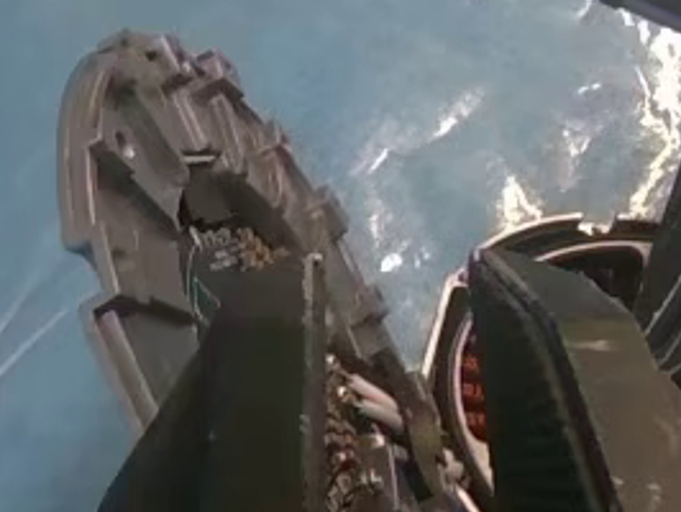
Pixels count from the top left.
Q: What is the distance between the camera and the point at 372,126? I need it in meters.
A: ~0.264 m.
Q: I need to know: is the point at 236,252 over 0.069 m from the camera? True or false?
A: True.
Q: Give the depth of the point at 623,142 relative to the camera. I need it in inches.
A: ~10.9 in.
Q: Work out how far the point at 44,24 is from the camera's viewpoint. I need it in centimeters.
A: ~27.6 cm.
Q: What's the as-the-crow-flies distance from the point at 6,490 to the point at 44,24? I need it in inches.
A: ~5.7 in.
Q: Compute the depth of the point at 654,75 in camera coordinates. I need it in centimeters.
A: ~30.2 cm.
